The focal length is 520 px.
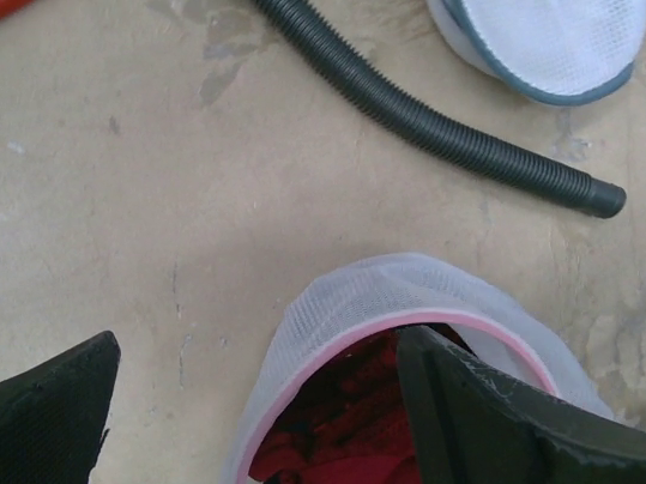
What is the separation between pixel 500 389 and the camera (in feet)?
0.32

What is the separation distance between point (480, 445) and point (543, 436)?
0.082ft

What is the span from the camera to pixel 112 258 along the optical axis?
27.5cm

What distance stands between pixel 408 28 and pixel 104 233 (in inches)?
9.17

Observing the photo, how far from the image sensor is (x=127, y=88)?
0.29 m

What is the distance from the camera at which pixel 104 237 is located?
0.905ft

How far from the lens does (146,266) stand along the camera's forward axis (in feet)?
0.92

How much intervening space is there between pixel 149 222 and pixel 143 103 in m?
0.07

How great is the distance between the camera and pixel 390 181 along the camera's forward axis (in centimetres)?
32.8

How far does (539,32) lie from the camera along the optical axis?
320mm

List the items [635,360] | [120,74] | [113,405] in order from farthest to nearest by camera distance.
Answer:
[635,360] > [120,74] > [113,405]

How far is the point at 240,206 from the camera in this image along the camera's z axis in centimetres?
29.9

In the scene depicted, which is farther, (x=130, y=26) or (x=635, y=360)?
(x=635, y=360)

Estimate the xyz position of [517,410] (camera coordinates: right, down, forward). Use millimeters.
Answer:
(33, 28, 88)

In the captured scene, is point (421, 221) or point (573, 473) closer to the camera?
point (573, 473)

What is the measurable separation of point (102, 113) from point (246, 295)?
131mm

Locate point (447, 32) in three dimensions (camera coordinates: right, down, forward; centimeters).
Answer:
(7.8, -13.2, 33.1)

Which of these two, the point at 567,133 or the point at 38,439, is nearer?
the point at 38,439

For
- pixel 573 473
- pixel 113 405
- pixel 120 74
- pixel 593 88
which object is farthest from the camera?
pixel 593 88

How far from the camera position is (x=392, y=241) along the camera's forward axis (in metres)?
0.32

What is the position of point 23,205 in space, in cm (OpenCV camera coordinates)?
(-16.1, -2.0, 26.6)

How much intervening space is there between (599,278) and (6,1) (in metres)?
0.40
